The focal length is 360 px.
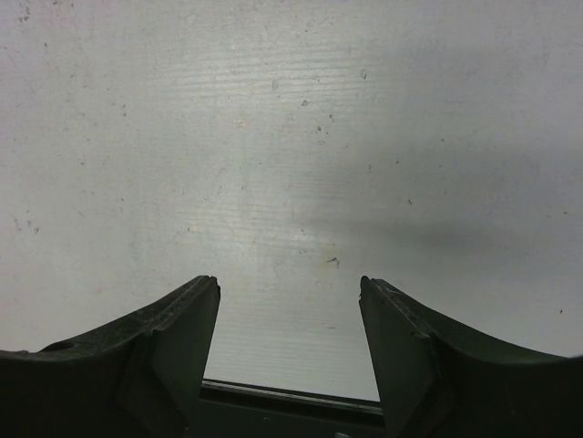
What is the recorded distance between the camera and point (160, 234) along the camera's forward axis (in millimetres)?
256

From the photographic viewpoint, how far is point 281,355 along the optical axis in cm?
26.1

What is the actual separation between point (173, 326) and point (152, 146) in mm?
177

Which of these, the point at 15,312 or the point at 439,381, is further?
the point at 15,312

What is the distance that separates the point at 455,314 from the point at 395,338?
0.504 ft

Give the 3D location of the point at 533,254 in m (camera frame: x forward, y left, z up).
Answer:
(0.212, -0.145, -0.022)

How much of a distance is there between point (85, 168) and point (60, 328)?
0.464 feet

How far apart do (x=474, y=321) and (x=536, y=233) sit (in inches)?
2.62

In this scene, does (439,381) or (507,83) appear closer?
(439,381)

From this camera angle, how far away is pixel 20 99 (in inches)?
9.91

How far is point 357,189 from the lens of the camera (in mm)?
222

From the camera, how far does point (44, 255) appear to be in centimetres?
28.1

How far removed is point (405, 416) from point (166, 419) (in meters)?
0.06

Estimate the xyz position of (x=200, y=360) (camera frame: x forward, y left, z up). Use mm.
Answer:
(122, 30, -49)

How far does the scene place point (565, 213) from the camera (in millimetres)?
203

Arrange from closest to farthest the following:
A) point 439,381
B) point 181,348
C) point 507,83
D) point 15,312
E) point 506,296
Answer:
point 439,381, point 181,348, point 507,83, point 506,296, point 15,312

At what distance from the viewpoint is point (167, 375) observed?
0.09m

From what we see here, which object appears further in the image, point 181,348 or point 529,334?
point 529,334

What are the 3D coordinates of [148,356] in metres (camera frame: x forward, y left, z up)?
(0.079, 0.031, -0.031)

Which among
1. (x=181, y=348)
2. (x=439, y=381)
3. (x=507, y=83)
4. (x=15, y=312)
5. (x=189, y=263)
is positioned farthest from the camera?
(x=15, y=312)

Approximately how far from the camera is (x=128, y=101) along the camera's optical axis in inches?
9.32

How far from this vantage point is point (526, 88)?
192 millimetres

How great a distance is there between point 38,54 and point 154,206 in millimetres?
128
